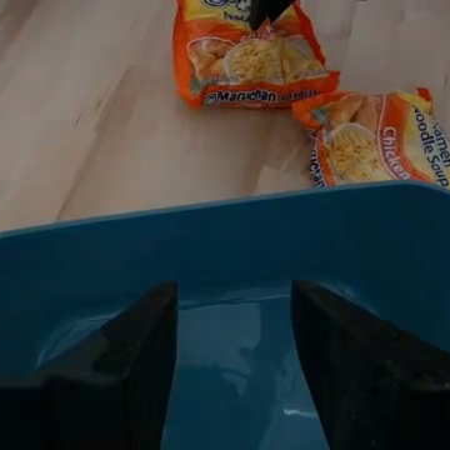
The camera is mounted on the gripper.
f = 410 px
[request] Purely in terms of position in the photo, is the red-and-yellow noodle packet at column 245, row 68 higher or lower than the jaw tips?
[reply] higher
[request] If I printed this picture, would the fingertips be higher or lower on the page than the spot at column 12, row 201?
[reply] lower
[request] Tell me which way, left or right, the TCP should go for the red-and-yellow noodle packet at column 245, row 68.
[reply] right
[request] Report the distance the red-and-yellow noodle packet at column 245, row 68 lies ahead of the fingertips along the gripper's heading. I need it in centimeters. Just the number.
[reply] 25.6
